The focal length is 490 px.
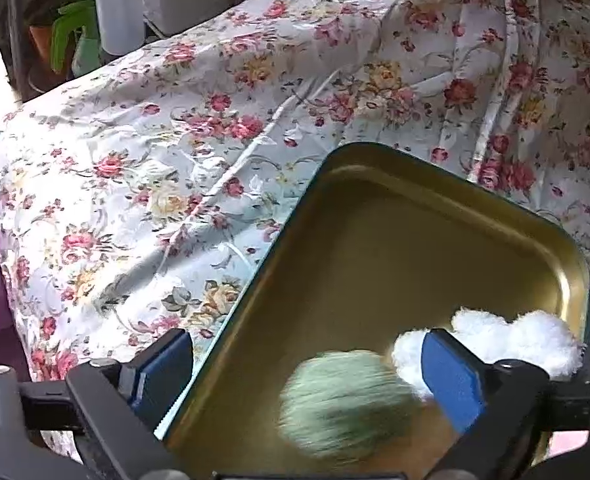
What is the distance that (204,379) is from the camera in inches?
9.78

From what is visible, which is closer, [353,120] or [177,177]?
[177,177]

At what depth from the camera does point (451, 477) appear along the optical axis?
61 mm

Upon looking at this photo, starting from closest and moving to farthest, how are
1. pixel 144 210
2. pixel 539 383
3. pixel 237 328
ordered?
pixel 539 383, pixel 237 328, pixel 144 210

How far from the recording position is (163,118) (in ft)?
1.20

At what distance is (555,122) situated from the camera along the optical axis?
352 mm

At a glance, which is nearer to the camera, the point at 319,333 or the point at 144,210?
the point at 319,333

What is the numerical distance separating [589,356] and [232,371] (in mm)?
248

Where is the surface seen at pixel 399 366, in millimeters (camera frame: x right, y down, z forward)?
(59, 73, 271)

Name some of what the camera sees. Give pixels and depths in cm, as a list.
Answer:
- tin [372, 216]: 33.5 cm
- blurred green scrunchie [345, 402]: 22.2 cm

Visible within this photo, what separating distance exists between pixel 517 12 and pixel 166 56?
29.5 cm

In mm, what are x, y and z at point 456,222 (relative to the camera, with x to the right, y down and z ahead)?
(115, -12, 337)

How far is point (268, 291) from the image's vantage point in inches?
11.54

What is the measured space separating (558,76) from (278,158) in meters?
0.24

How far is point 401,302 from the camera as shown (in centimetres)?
30.3

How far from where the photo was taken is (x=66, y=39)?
0.69 meters

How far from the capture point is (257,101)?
373mm

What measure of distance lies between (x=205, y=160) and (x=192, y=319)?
12.1 cm
